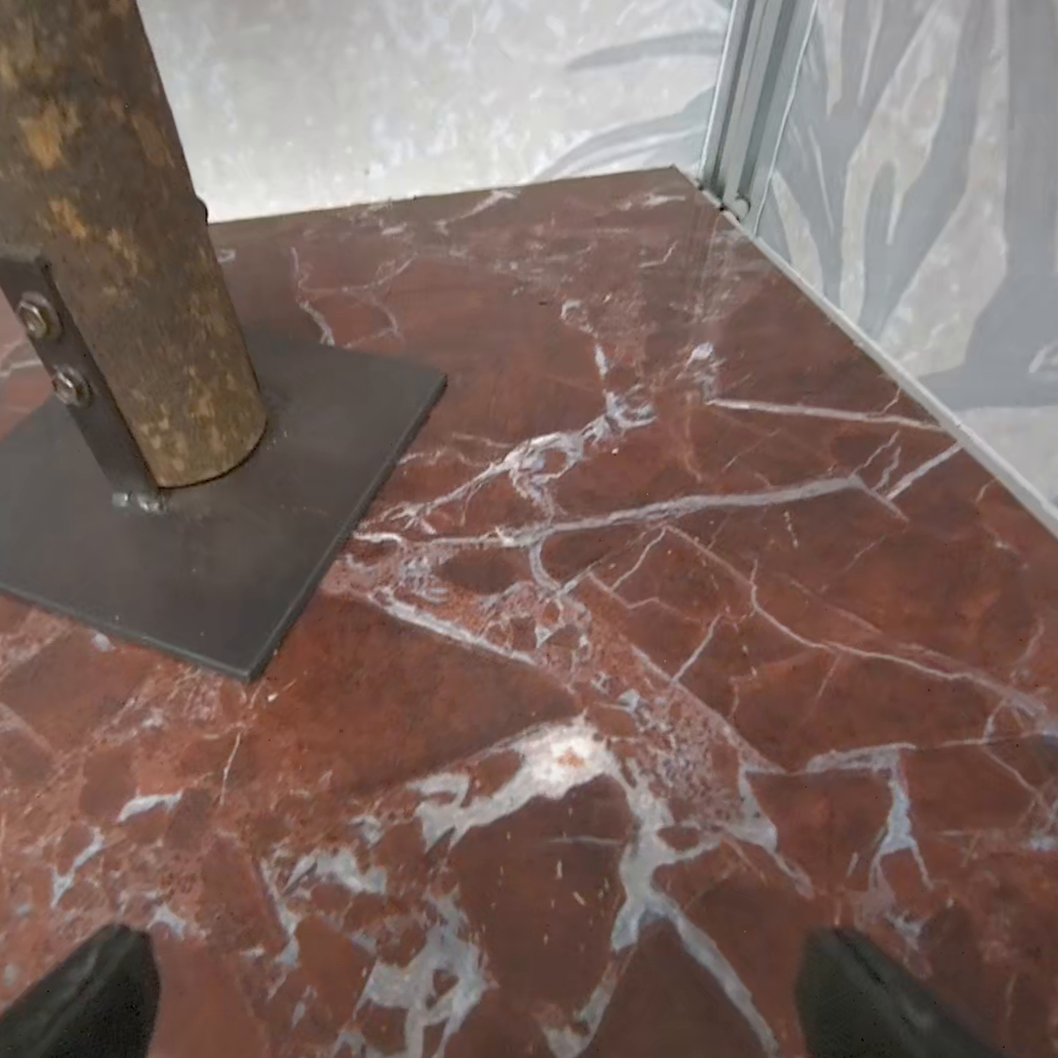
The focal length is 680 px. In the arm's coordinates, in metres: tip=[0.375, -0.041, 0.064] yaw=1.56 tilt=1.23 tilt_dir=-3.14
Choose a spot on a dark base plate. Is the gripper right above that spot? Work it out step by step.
Dark base plate: pixel (176, 550)
Where the gripper would land: (490, 1047)
Offset right in the image ≈ -0.099 m
Offset up in the image ≈ 0.125 m
Image right, in the arm's axes = (cos(yaw), sin(yaw)) = (cos(1.56), sin(1.56)) = (0.011, 1.000)
Image up, in the arm's axes = (-sin(yaw), cos(yaw)) = (-1.000, 0.011)
Move = offset right * image right + offset up * image up = -0.099 * (0.011, 1.000) + 0.125 * (-1.000, 0.011) = (-0.126, -0.098) m
Target = tip + move = (0.375, -0.041) + (-0.126, -0.098) = (0.249, -0.139) m
Length of the move = sqrt((-0.126)^2 + (-0.098)^2) = 0.160 m
Lined up (within 0.02 m)? 0.160 >= 0.02, so no
